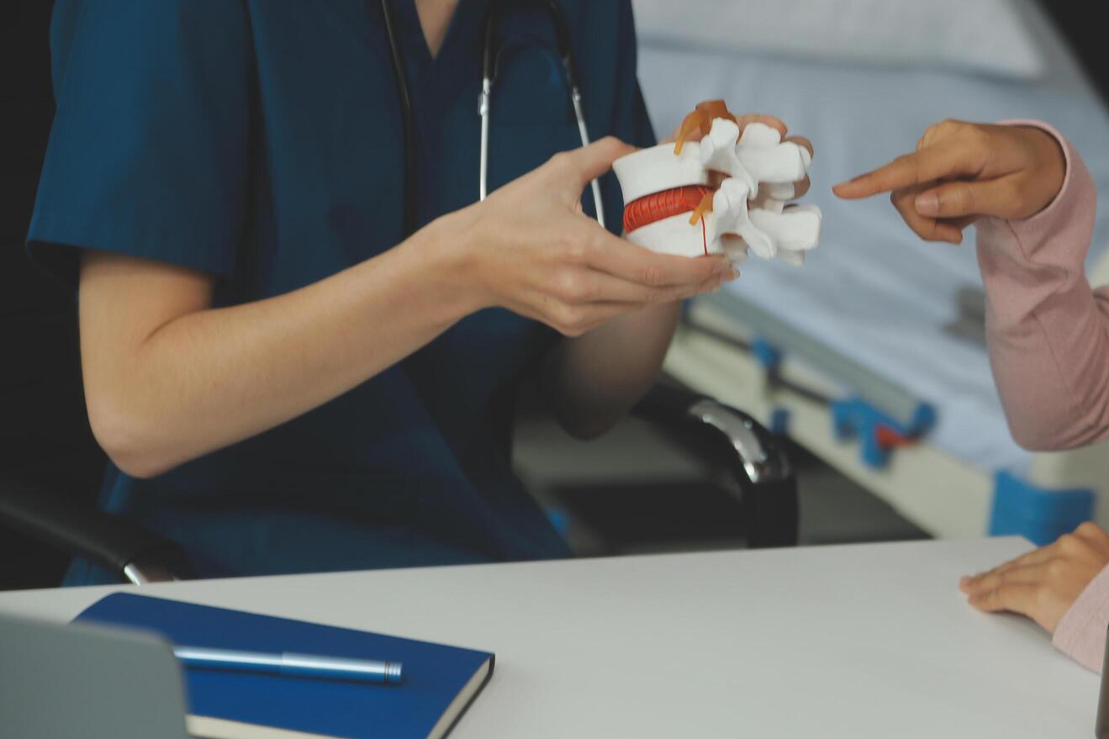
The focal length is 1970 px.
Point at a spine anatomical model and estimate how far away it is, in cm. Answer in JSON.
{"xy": [720, 192], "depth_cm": 104.9}
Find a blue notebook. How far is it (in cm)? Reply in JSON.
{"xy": [310, 700], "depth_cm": 97.5}
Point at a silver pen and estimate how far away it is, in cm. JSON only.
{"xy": [290, 665], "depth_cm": 98.8}
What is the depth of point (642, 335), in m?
1.45
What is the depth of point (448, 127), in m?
1.35
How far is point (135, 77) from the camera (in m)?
1.16
